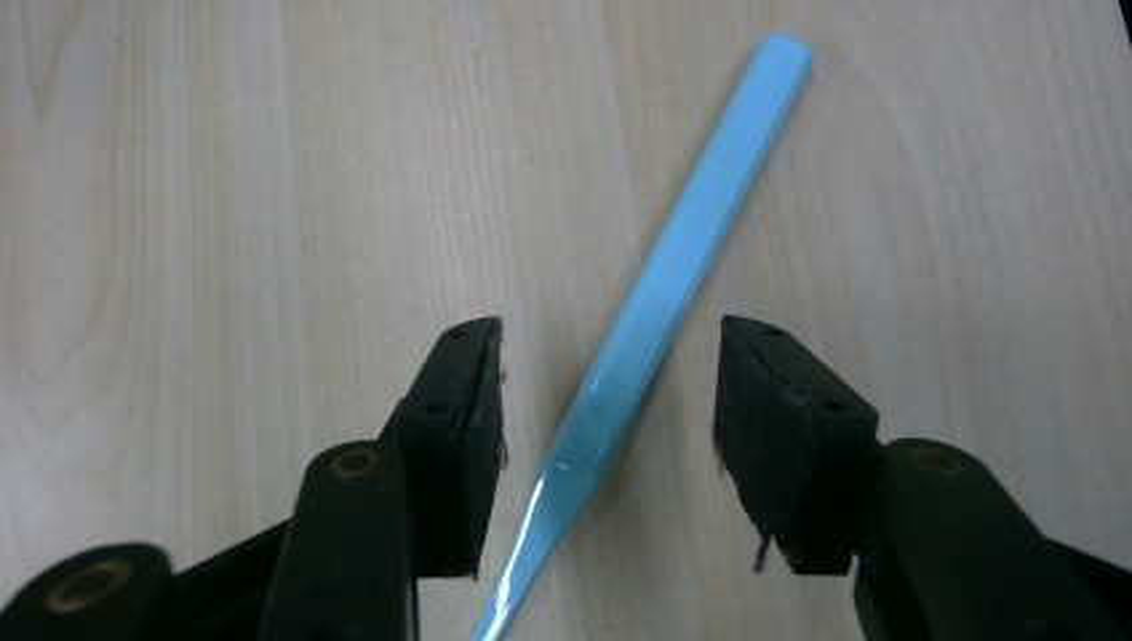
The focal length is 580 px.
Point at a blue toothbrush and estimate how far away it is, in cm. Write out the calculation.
Position in the image: (618, 377)
Opposite edges: (612, 328), (662, 354)
Span in the image = √((662 − 612)² + (354 − 328)²) = 56 px
Real span ≈ 1.2 cm
Depth = focal length × real span ÷ span in the image = 580 × 1.2 ÷ 56 = 12.4 cm
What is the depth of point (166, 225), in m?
0.14
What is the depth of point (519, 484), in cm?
12.8
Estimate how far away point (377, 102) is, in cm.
14.1
